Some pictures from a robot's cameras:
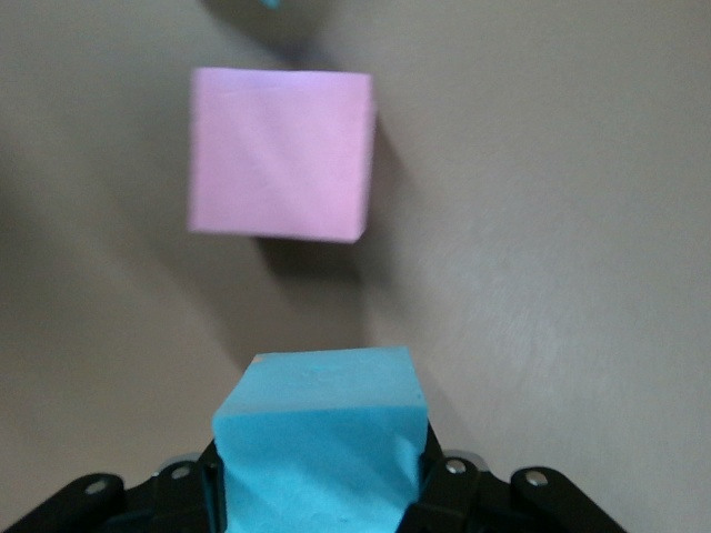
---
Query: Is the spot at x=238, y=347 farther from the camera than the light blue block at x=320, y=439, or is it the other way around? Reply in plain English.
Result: The spot at x=238, y=347, it's more distant.
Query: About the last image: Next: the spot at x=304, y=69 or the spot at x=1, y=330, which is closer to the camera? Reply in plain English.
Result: That would be the spot at x=304, y=69.
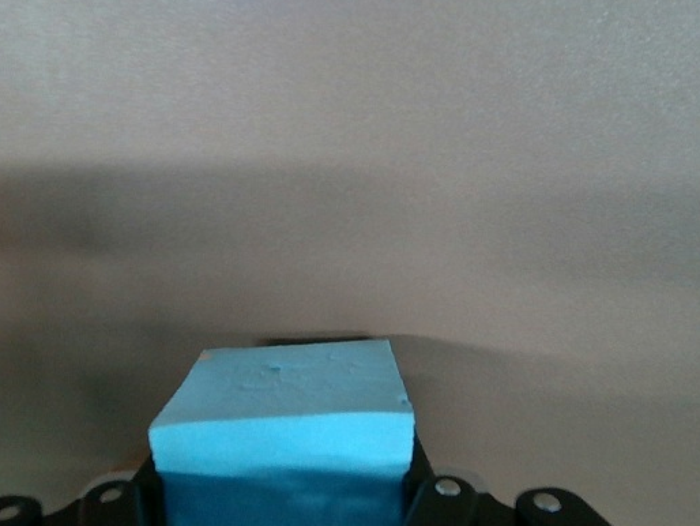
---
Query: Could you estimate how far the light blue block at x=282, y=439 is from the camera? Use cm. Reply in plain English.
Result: About 11.9 cm.
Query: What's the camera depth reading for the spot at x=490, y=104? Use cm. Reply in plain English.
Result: I'd estimate 16.7 cm.
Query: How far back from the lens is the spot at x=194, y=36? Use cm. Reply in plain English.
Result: It's roughly 17.3 cm from the lens.
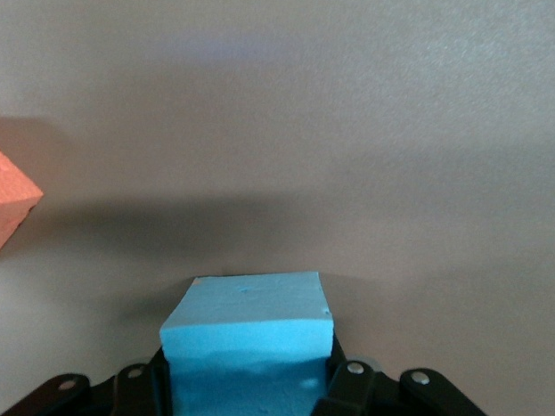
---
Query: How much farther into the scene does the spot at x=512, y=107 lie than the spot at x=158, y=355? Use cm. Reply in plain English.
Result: The spot at x=512, y=107 is 2.5 cm farther back.
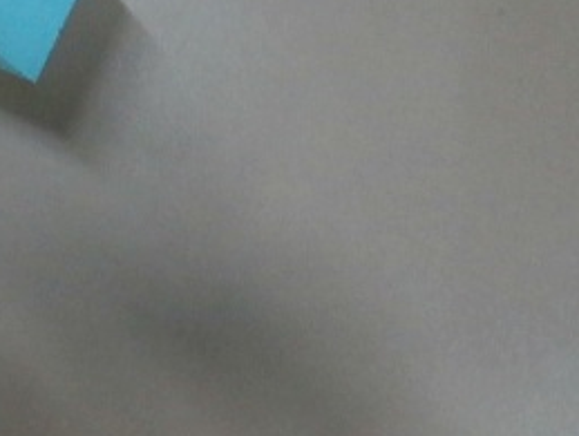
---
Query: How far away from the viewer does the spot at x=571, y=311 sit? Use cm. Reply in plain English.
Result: Approximately 33.0 cm.
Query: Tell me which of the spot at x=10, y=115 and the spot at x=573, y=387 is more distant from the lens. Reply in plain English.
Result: The spot at x=10, y=115.
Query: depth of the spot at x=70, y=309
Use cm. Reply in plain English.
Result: Somewhere near 36.2 cm.
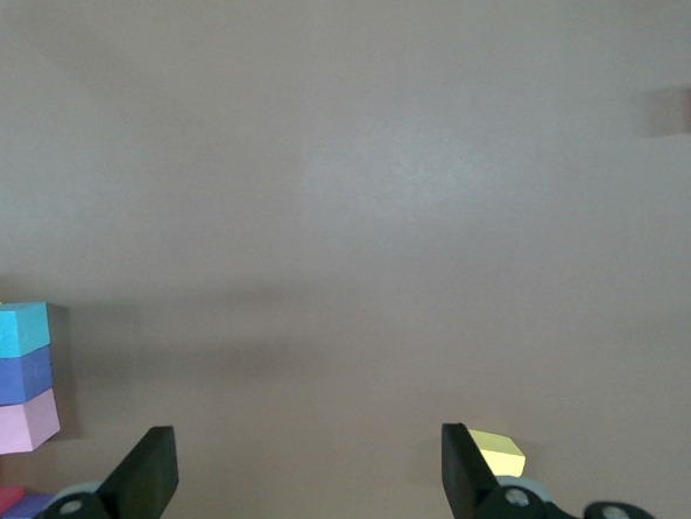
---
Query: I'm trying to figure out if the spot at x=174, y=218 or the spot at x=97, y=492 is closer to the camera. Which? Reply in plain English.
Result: The spot at x=97, y=492 is closer to the camera.
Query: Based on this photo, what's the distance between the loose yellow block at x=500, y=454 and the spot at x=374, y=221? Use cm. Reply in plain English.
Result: About 34.5 cm, straight-line.
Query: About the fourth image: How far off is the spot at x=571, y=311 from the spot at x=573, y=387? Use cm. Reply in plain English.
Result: Around 2.9 cm.
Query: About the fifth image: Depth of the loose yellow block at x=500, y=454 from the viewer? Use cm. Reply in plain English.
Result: Somewhere near 58.0 cm.
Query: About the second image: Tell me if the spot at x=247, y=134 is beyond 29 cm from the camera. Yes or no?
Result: No
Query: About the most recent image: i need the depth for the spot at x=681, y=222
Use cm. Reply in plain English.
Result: 60.9 cm, roughly.
